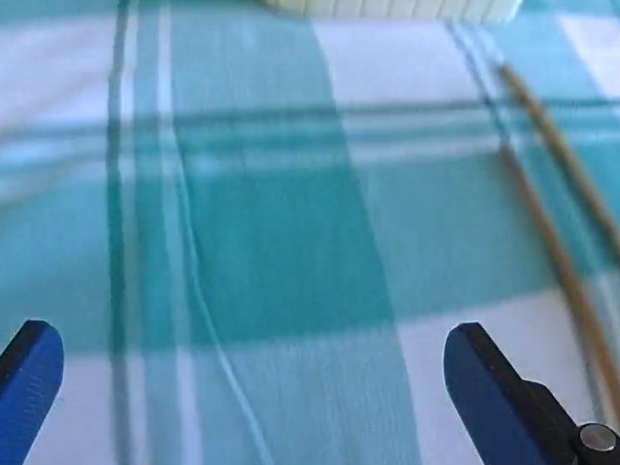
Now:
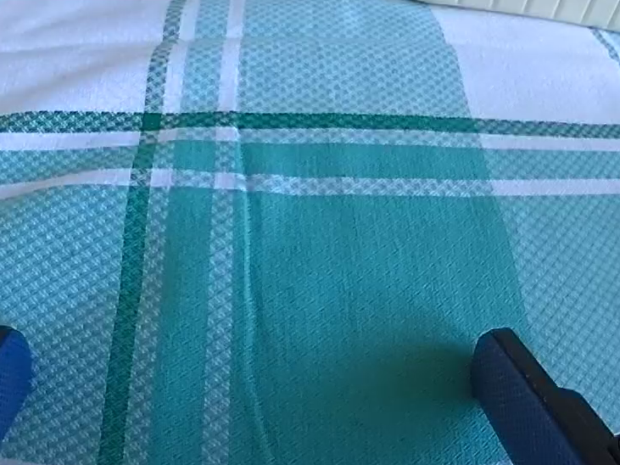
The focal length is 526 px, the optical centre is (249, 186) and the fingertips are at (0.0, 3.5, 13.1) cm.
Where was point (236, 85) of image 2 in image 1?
[169, 95]
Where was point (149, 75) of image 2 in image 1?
[107, 92]
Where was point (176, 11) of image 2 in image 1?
[120, 39]
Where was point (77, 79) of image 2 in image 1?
[56, 98]
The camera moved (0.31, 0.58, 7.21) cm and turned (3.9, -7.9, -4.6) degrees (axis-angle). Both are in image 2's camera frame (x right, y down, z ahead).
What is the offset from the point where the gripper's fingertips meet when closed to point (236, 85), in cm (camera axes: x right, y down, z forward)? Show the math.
In image 1: (169, 95)
Lens distortion: small
Corrected for the turn = (169, 95) rotated by (-3.9, 7.9, 4.6) degrees = (248, 129)
Shift in y = 129 - 85 = 44 px
Pixels from centre = 129 - 186 = -57 px
Depth = (focal length × move down - pixels from centre × move ahead) / shift = (526 × 0.58 - (-57) × 7.21) / 44 = (305.08 - (-410.97)) / 44 = 716.05 / 44 = 16.3 cm
Right of the camera = (x - centre x) × depth / focal length = (236 - 249) × 16.3 / 526 = -0.4 cm
Down from the camera = (y - centre y) × depth / focal length = (85 - 186) × 16.3 / 526 = -3.1 cm
Offset = (right, down, depth) - fingertips = (-0.4, -3.1, 16.3) - (0.0, 3.5, 13.1) = (-0.4, -6.6, 3.2) cm
Would the fingertips close on that exact spot? no
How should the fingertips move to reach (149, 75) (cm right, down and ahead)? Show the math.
In image 1: (107, 92)
Lens distortion: small
Corrected for the turn = (107, 92) rotated by (-3.9, 7.9, 4.6) degrees = (190, 123)
Shift in y = 123 - 75 = 48 px
Pixels from centre = 123 - 186 = -63 px
Depth = (focal length × move down - pixels from centre × move ahead) / shift = (526 × 0.58 - (-63) × 7.21) / 48 = (305.08 - (-454.23)) / 48 = 759.31 / 48 = 15.8 cm
Right of the camera = (x - centre x) × depth / focal length = (149 - 249) × 15.8 / 526 = -3.0 cm
Down from the camera = (y - centre y) × depth / focal length = (75 - 186) × 15.8 / 526 = -3.3 cm
Offset = (right, down, depth) - fingertips = (-3.0, -3.3, 15.8) - (0.0, 3.5, 13.1) = (-3.0, -6.8, 2.7) cm
Would the fingertips close on that exact spot? no
